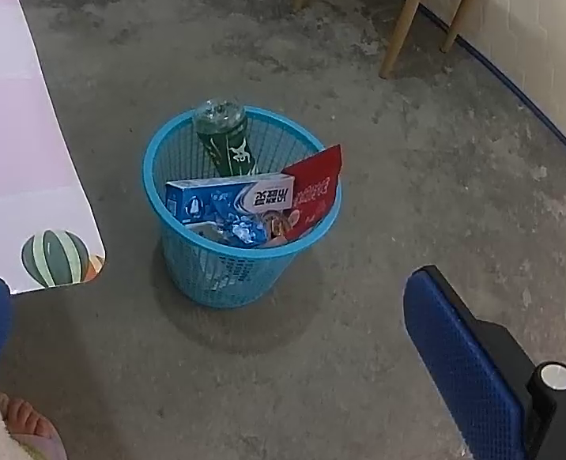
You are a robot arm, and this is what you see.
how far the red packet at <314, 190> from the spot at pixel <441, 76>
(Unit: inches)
I get 32.2 inches.
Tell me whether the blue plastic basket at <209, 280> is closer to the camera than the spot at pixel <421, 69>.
yep
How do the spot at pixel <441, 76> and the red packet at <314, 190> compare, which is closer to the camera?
The red packet at <314, 190>, by the look of it.
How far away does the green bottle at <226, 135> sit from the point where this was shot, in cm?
Depth: 62.0 centimeters.
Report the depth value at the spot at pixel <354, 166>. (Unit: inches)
About 38.3 inches.
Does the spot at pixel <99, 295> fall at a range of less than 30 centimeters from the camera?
nope
